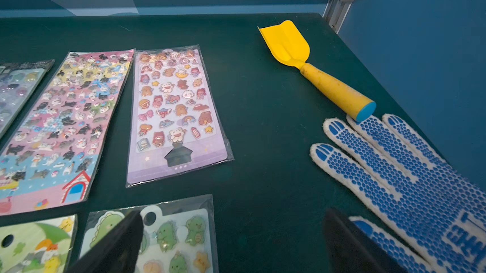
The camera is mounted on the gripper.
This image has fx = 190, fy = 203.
Distance from the claw tips to the dotted glove at pixel column 410, row 178 is estimated at 206 mm.
